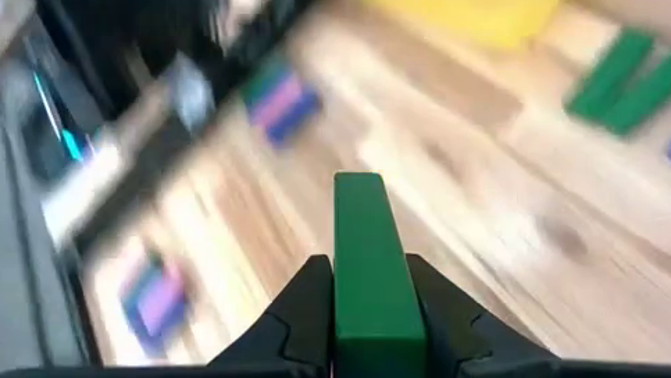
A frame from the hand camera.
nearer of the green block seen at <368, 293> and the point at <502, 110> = The green block seen at <368, 293>
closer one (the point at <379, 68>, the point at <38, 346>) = The point at <379, 68>
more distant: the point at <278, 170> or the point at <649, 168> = The point at <278, 170>
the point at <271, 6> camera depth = 22.8 inches
